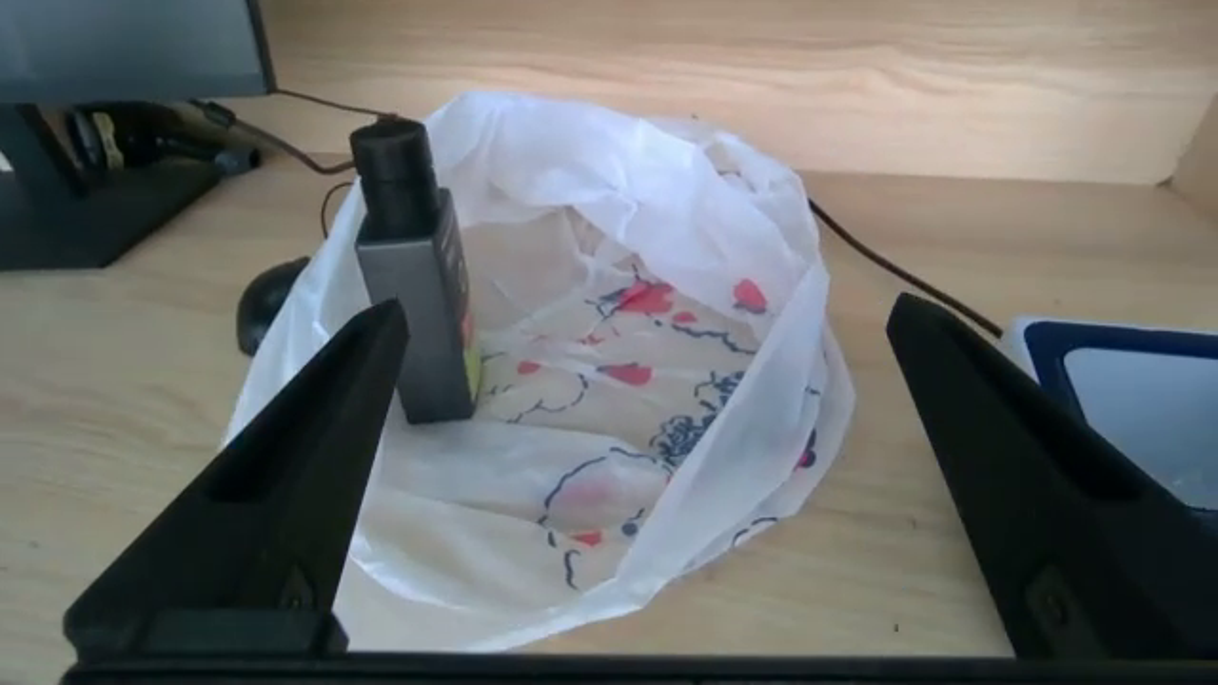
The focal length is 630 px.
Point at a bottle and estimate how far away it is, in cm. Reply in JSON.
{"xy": [408, 240], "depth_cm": 26.1}
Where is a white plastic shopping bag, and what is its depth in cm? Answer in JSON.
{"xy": [649, 440], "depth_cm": 30.1}
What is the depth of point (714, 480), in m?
0.242
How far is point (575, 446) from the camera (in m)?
0.293
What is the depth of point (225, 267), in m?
0.471
